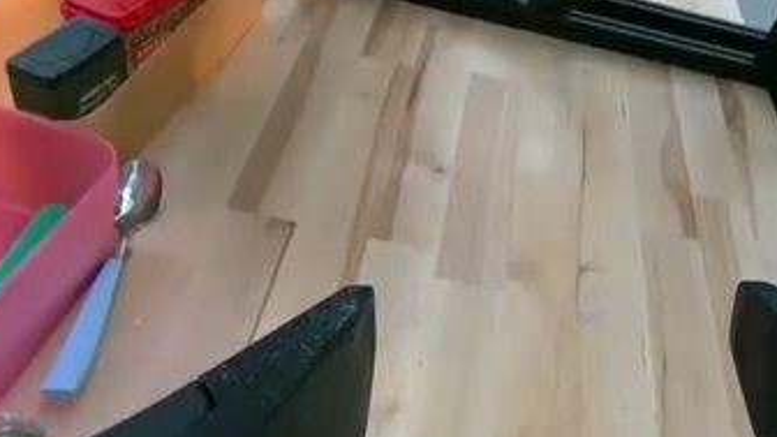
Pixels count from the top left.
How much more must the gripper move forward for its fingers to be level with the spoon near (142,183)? Looks like 0.303 m.
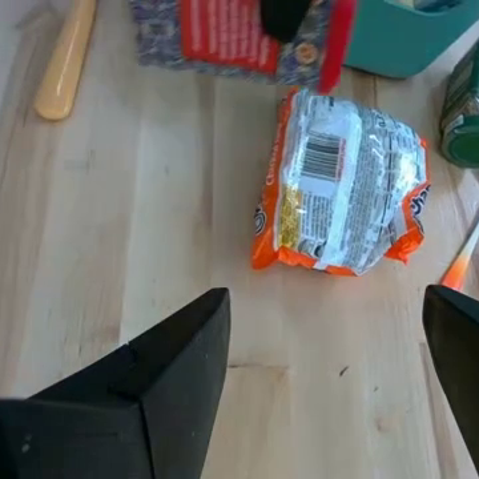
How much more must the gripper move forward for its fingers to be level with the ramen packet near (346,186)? Looks like 0.158 m.
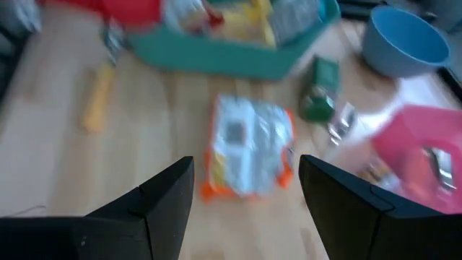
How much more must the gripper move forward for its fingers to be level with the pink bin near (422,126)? Looks like 0.232 m.
